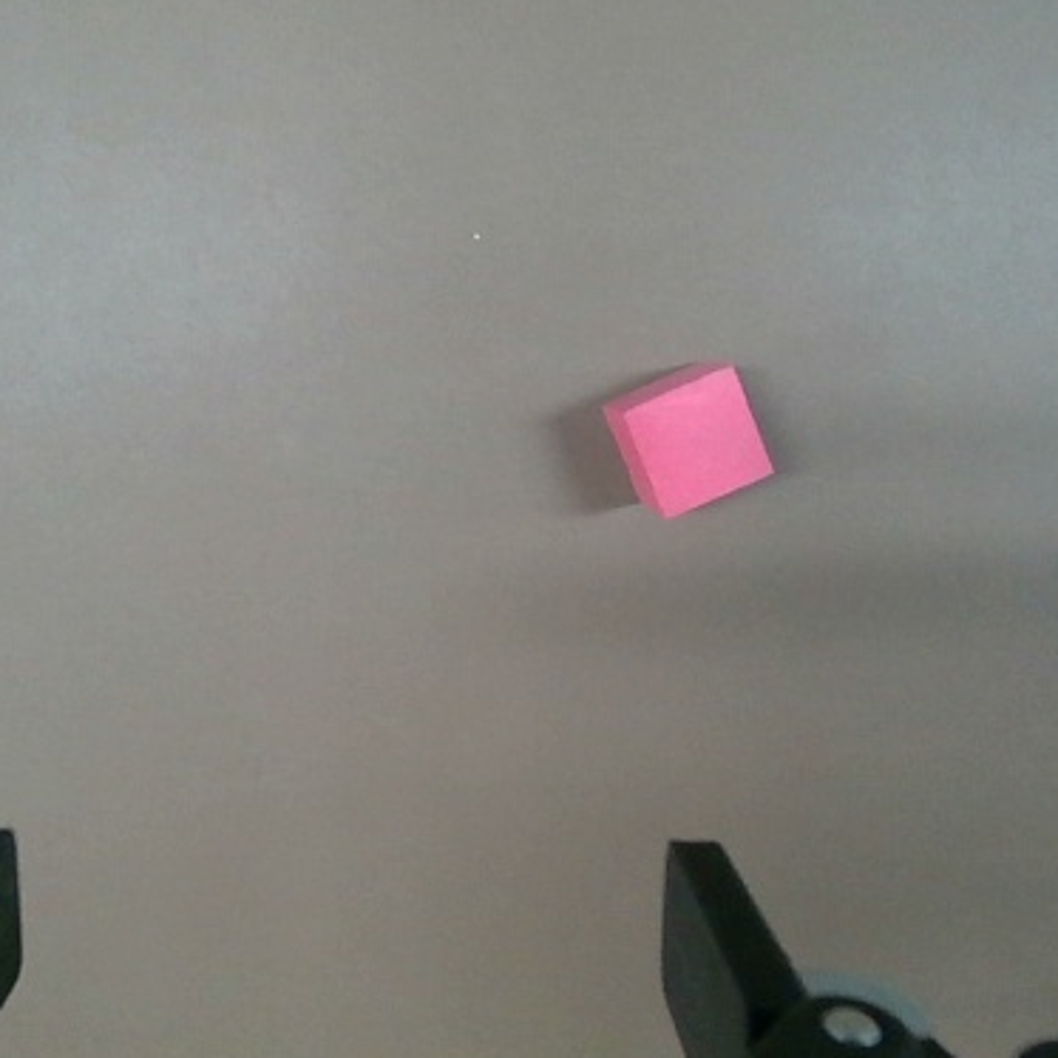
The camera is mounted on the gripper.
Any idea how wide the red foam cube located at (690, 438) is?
Approximately 6.5 centimetres.
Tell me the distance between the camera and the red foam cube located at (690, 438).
Approximately 54.5 centimetres.
